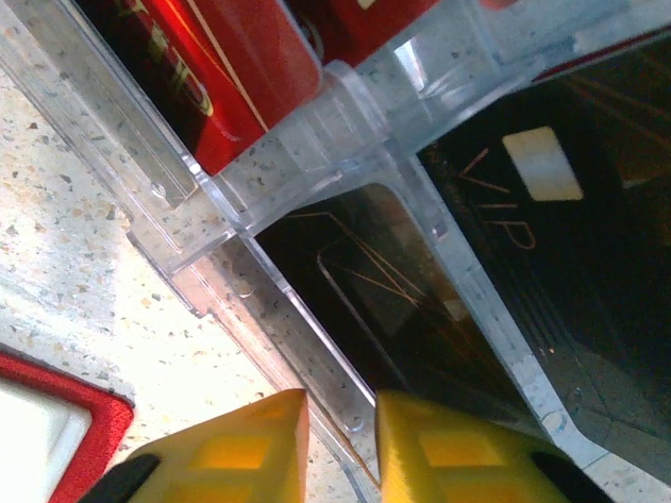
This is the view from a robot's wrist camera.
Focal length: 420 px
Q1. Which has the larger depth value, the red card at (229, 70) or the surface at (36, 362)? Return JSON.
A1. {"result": "surface at (36, 362)"}

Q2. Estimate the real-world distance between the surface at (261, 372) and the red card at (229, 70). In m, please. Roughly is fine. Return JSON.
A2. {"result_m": 0.10}

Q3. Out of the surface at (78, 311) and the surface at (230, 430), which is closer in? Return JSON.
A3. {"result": "surface at (230, 430)"}

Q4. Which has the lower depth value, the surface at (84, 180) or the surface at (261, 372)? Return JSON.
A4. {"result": "surface at (84, 180)"}

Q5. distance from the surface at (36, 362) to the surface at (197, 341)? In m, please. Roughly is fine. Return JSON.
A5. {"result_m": 0.05}

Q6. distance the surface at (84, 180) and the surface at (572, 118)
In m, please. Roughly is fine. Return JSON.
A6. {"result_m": 0.12}

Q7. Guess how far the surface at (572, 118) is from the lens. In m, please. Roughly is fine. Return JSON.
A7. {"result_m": 0.05}

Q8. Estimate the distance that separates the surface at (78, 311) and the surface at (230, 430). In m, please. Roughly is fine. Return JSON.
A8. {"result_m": 0.08}

